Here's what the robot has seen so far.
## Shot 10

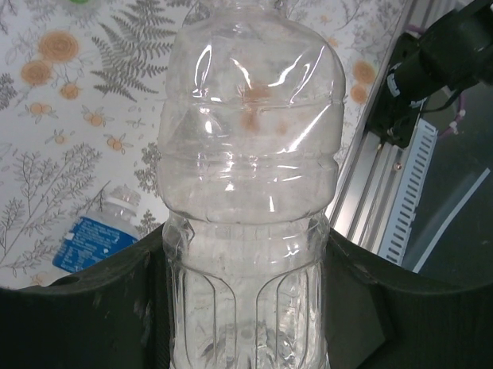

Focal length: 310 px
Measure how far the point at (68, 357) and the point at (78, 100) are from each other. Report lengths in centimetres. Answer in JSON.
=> {"answer_cm": 35}
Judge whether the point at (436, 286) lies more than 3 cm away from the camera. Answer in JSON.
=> {"answer": true}
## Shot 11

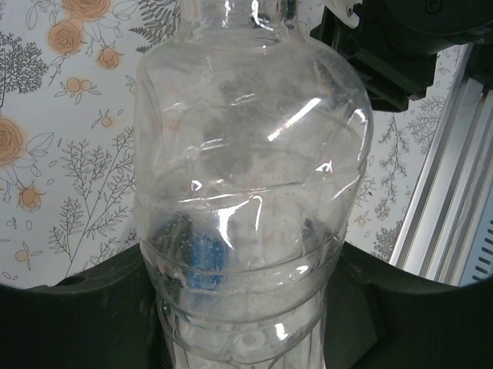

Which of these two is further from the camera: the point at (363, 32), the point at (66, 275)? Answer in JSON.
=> {"answer": "point at (66, 275)"}
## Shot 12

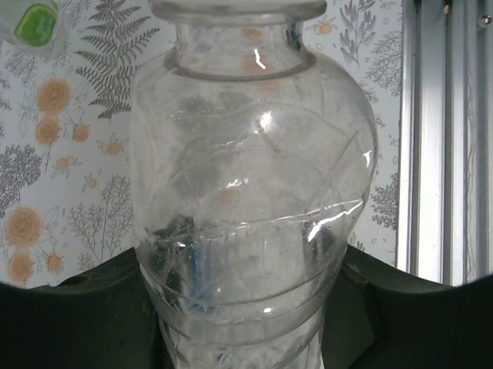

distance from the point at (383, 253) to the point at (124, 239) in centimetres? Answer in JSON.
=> {"answer_cm": 25}
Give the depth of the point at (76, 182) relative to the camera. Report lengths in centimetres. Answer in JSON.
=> {"answer_cm": 33}
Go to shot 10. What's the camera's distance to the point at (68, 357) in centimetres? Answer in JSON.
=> {"answer_cm": 6}
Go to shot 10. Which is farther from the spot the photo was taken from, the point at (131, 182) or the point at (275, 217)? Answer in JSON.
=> {"answer": "point at (131, 182)"}
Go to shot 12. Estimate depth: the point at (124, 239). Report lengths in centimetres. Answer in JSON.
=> {"answer_cm": 32}
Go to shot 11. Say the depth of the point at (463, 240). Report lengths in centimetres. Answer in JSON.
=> {"answer_cm": 34}
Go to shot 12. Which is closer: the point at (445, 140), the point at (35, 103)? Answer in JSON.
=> {"answer": "point at (445, 140)"}
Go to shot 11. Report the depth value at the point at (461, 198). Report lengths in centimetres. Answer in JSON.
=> {"answer_cm": 35}
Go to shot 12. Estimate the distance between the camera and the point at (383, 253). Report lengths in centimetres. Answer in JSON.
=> {"answer_cm": 29}
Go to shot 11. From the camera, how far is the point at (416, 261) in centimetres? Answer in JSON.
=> {"answer_cm": 33}
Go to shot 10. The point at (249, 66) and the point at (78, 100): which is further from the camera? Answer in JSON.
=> {"answer": "point at (78, 100)"}
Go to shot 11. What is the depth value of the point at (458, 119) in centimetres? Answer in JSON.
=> {"answer_cm": 35}
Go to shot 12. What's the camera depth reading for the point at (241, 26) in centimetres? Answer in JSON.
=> {"answer_cm": 34}
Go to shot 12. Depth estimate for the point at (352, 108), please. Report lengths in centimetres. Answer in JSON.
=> {"answer_cm": 31}
